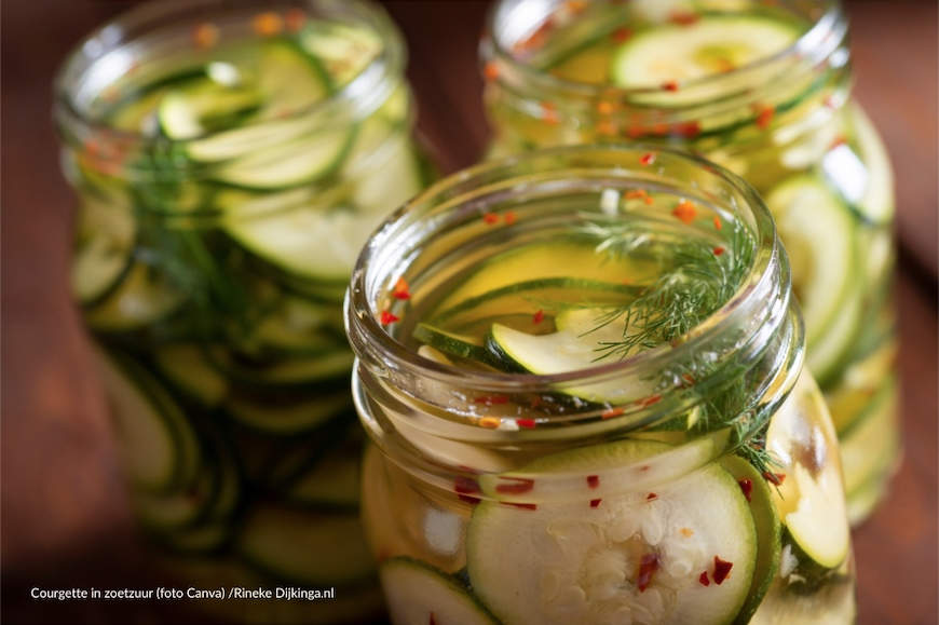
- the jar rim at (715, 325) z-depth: 35.0 cm
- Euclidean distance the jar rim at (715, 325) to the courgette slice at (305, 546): 15.8 cm
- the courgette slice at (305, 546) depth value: 47.5 cm
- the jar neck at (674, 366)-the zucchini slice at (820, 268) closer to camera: the jar neck
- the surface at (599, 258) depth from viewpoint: 39.7 cm
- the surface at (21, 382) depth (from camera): 59.8 cm
